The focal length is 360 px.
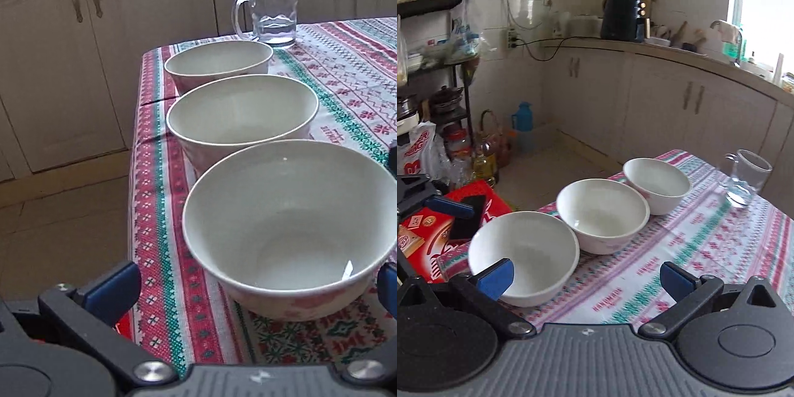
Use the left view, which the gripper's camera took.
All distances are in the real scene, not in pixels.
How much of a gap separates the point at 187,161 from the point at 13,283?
0.959 metres

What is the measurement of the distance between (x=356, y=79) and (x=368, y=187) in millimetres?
254

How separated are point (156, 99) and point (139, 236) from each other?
0.723ft

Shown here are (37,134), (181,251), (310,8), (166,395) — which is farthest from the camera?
(37,134)

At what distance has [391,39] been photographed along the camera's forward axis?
0.480 m

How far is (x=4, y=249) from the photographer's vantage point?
1137mm

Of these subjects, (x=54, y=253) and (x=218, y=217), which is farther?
(x=54, y=253)

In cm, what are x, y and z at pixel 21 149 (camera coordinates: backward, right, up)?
(-118.3, -64.0, 16.5)

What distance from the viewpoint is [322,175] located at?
0.663ft

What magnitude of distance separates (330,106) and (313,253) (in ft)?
0.653

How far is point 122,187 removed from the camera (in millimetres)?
1265

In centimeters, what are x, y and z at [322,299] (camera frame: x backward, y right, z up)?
(-13.5, 4.8, -4.1)

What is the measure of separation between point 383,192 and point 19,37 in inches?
44.64

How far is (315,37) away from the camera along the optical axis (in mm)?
516

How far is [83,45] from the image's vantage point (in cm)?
100.3

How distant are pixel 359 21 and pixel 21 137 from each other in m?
1.097

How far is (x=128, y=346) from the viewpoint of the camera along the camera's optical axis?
73mm

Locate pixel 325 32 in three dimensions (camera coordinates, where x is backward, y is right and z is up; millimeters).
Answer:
(-534, 205, 278)

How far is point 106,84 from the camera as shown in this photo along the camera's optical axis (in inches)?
43.04

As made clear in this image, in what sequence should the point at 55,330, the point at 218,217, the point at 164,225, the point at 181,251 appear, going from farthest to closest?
the point at 164,225
the point at 181,251
the point at 218,217
the point at 55,330

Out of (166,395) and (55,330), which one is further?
(55,330)

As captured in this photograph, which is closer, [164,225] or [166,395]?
[166,395]

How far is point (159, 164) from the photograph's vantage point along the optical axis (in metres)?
0.318
